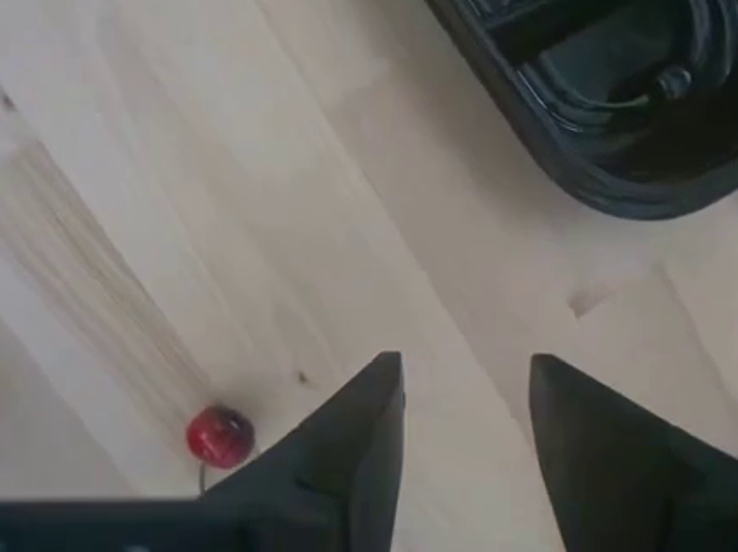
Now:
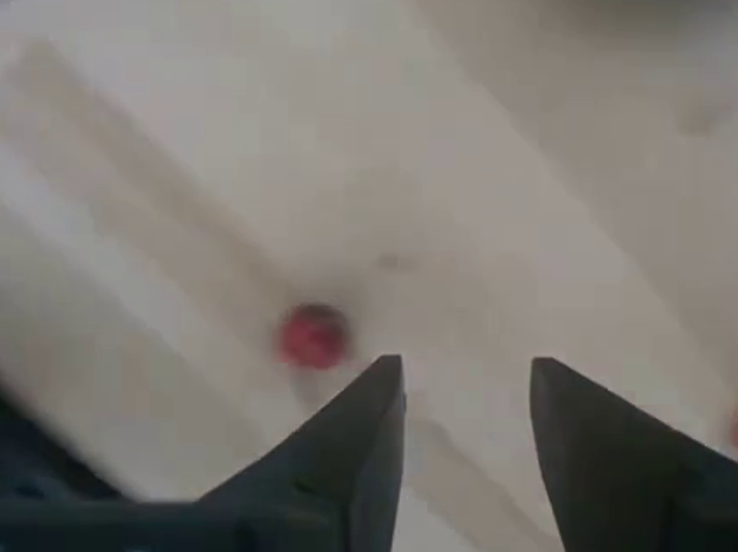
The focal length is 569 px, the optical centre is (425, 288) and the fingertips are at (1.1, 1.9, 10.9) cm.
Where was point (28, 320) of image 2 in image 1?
out of view
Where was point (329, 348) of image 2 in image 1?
[231, 447]
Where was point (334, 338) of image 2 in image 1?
[238, 439]
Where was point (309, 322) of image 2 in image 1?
[219, 422]
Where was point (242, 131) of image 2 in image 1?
[193, 247]
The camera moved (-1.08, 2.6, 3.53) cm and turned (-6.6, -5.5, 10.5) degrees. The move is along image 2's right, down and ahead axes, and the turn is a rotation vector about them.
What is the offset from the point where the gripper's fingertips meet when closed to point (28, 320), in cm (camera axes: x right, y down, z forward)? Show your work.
Match in image 1: out of view, so can't triangulate
Depth by eye ≈ 18.8 cm
Right of the camera ≈ -13.3 cm
Down from the camera ≈ 1.1 cm
From the fingertips = (right, down, depth) − fingertips = (-13.3, 1.1, 18.8) − (1.1, 1.9, 10.9) = (-14.4, -0.8, 7.9) cm
Between the fingers? no
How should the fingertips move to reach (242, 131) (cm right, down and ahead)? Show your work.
Match in image 1: (193, 247)
Lens distortion: small
Corrected for the turn = (193, 247) rotated by (6.6, 5.5, -10.5) degrees = (243, 221)
Parallax in y = 221 − 131 = 90 px
Pixels from centre = 221 − 288 = -67 px
Depth = (focal length × move down − pixels from centre × move ahead) / parallax = (569 × 2.6 − (-67) × 3.53) / 90 = (1479.4 − (-236.51)) / 90 = 1715.91 / 90 = 19.1 cm
Right of the camera = (x − centre x) × depth / focal length = (242 − 425) × 19.1 / 569 = -6.1 cm
Down from the camera = (y − centre y) × depth / focal length = (131 − 288) × 19.1 / 569 = -5.3 cm
From the fingertips = (right, down, depth) − fingertips = (-6.1, -5.3, 19.1) − (1.1, 1.9, 10.9) = (-7.2, -7.2, 8.2) cm
Between the fingers? no
